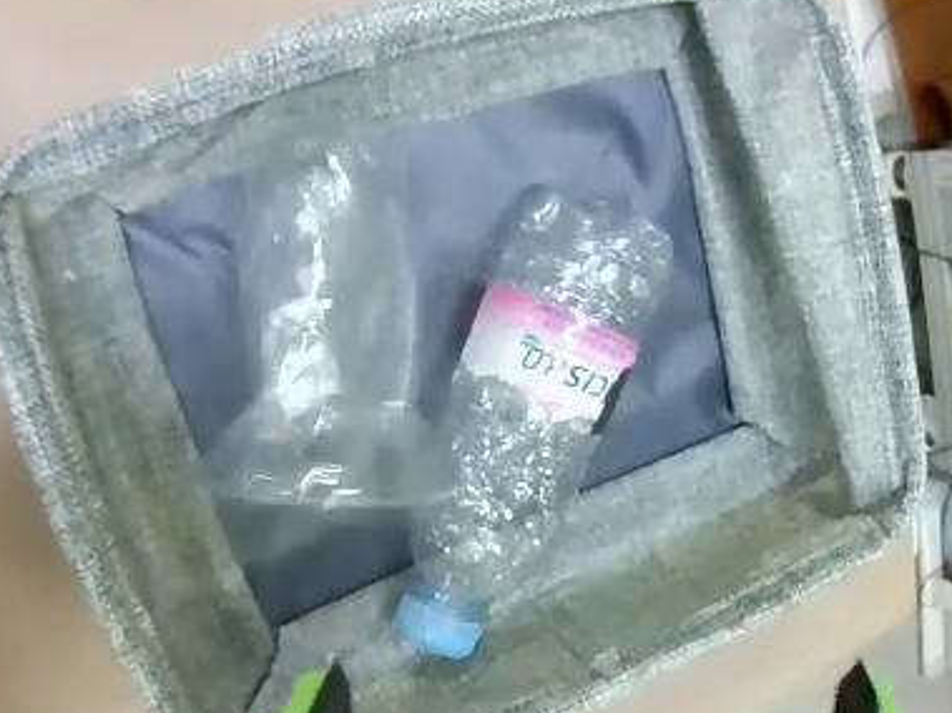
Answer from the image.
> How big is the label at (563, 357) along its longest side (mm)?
53 millimeters.
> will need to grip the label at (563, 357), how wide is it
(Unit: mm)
31 millimeters.
